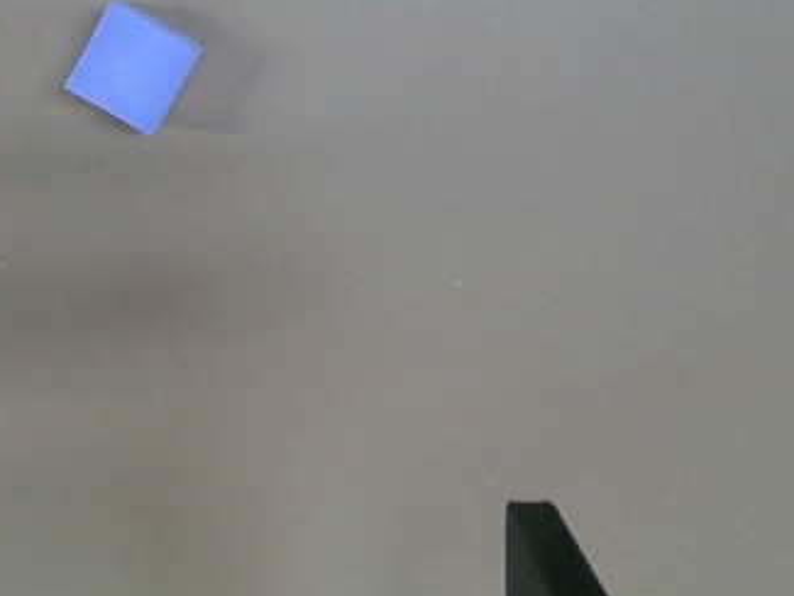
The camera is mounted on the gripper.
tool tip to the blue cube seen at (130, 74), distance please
42.3 centimeters, roughly.
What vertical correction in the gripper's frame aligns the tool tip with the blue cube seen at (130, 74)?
You'd move 7.4 centimeters up.
